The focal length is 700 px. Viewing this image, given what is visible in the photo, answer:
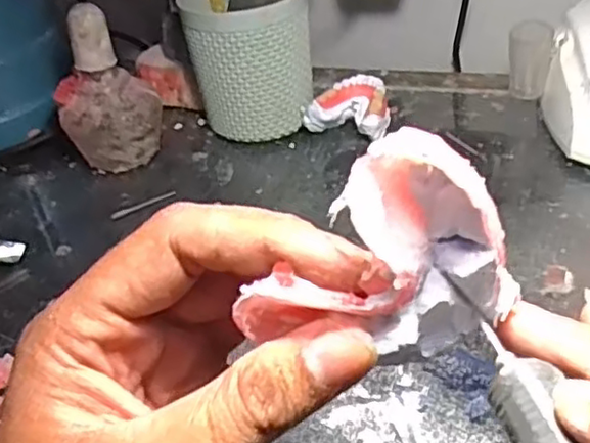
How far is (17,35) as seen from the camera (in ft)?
1.84

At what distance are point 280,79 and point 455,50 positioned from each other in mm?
188

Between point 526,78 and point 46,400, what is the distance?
17.38 inches

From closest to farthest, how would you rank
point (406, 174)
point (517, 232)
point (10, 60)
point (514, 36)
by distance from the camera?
point (406, 174), point (517, 232), point (514, 36), point (10, 60)

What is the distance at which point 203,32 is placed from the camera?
1.633ft

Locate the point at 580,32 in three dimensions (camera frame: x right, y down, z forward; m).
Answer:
(0.199, -0.132, 0.480)

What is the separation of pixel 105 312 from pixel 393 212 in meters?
0.07

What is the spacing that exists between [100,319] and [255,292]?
3.9 cm

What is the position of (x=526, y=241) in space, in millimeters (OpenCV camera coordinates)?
(142, 13, 424)

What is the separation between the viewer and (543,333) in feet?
0.55

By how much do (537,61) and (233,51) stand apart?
0.22 m

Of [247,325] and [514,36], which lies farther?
[514,36]

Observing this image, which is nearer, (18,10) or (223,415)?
(223,415)

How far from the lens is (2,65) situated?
557 millimetres

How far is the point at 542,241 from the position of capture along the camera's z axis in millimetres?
422

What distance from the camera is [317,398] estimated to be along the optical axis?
0.17 metres

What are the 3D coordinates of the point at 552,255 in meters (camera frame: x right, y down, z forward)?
(0.154, 0.020, 0.411)

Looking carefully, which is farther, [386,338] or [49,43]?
[49,43]

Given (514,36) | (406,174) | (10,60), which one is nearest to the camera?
(406,174)

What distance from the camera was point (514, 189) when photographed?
46.6 cm

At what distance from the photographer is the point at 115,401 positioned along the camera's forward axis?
0.17m

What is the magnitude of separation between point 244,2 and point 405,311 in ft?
1.25

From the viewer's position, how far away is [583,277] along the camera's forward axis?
388mm
